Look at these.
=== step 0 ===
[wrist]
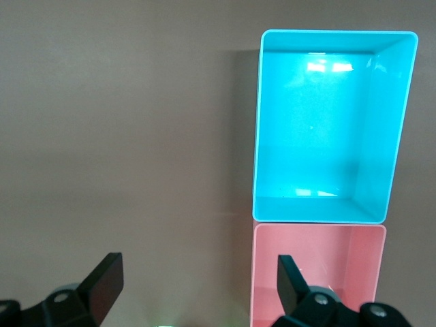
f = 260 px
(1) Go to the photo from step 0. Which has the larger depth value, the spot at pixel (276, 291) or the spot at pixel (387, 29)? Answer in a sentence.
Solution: Of the spot at pixel (276, 291) and the spot at pixel (387, 29), the one sitting further away is the spot at pixel (276, 291).
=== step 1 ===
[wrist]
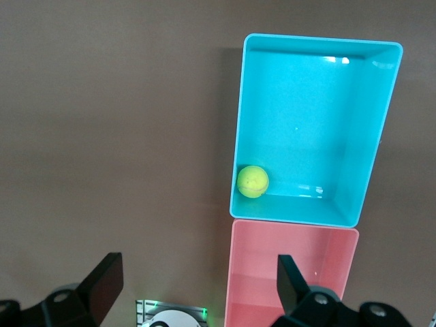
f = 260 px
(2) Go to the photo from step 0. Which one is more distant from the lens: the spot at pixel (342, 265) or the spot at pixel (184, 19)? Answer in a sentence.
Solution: Between the spot at pixel (342, 265) and the spot at pixel (184, 19), the object deeper in the scene is the spot at pixel (342, 265).
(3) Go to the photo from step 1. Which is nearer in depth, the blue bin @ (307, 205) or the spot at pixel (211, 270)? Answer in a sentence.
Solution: Of the blue bin @ (307, 205) and the spot at pixel (211, 270), the one in front from the camera's view is the blue bin @ (307, 205).
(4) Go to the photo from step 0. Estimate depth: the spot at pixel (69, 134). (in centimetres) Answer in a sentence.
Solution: The z-distance from the camera to the spot at pixel (69, 134) is 54.9 cm.
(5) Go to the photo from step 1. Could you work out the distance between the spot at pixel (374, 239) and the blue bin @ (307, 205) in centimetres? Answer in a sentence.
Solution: Between the spot at pixel (374, 239) and the blue bin @ (307, 205), the distance is 20.3 cm.
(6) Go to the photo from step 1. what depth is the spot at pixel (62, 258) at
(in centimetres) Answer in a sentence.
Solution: The spot at pixel (62, 258) has a depth from the camera of 68.3 cm.
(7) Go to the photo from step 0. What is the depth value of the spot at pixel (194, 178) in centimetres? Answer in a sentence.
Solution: The distance between the camera and the spot at pixel (194, 178) comes out to 56.5 cm.
